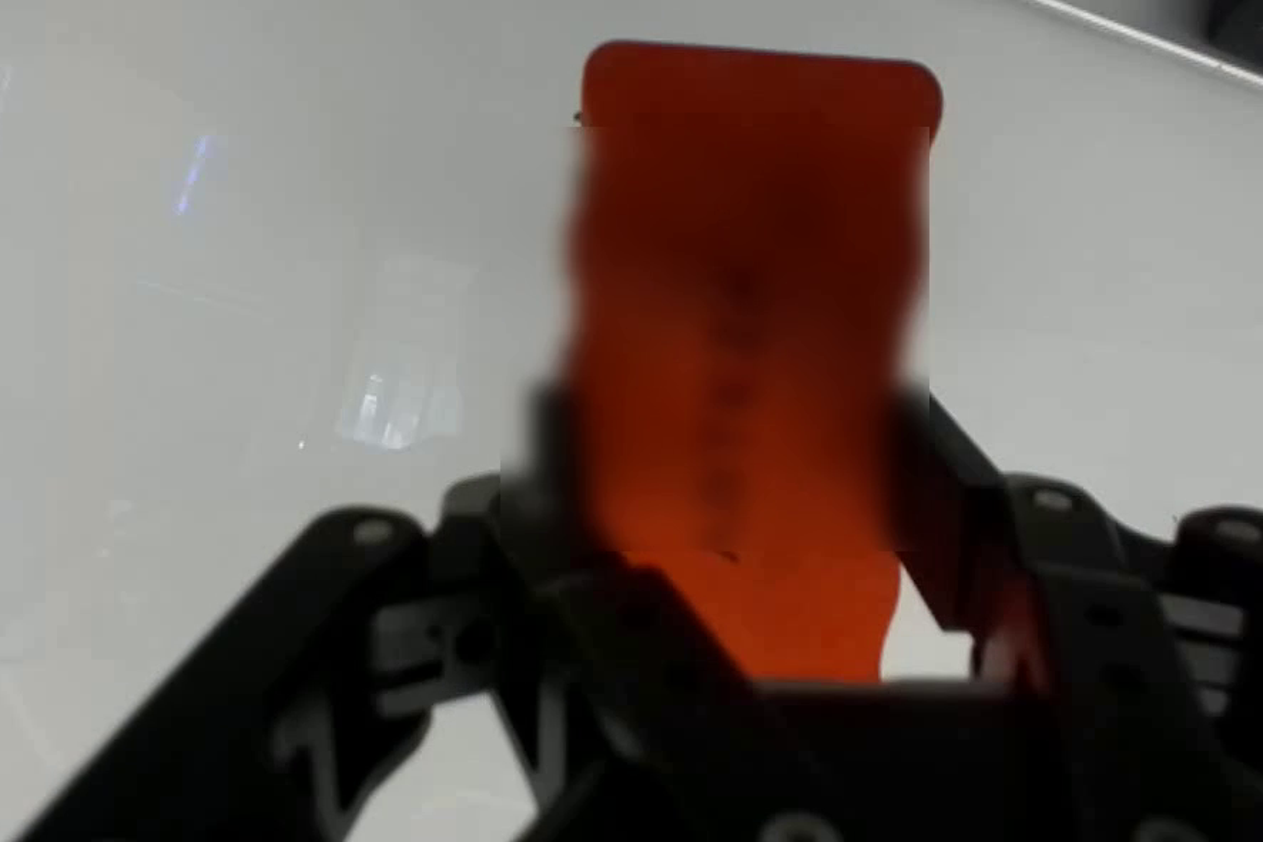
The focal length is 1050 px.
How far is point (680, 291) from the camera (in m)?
0.158
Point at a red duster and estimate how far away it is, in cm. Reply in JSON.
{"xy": [751, 287], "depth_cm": 15.8}
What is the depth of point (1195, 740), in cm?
7.9
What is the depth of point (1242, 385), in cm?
33.5
